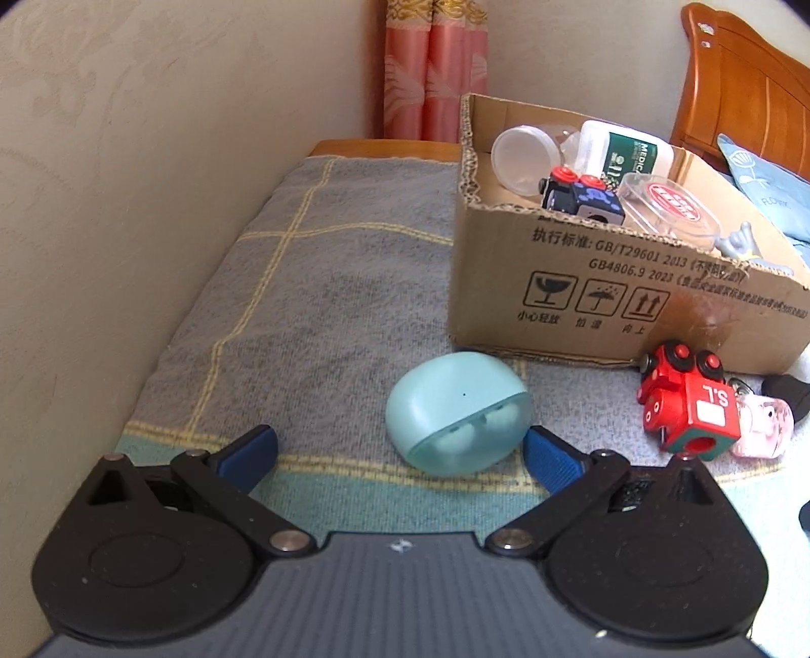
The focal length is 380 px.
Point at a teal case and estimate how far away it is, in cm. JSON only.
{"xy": [459, 412], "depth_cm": 13.1}
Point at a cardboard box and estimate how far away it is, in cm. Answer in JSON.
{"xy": [541, 282], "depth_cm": 14.4}
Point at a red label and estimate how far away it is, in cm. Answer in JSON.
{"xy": [671, 199], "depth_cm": 19.6}
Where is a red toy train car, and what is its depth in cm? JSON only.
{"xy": [684, 394], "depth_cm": 13.6}
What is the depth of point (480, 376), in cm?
14.0
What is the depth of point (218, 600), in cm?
4.1
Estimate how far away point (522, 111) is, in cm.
29.5
